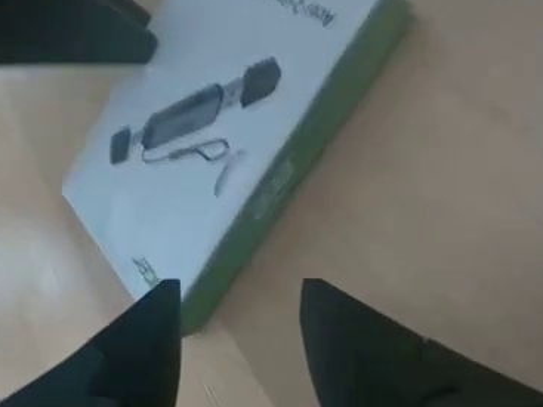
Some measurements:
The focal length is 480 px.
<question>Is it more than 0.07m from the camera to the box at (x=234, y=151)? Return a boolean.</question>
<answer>true</answer>
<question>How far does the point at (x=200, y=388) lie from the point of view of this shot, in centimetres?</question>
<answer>approximately 14.9cm</answer>
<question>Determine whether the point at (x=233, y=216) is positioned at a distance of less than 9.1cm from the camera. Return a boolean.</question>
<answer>false</answer>
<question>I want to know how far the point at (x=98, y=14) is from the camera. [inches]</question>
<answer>approximately 6.0in</answer>
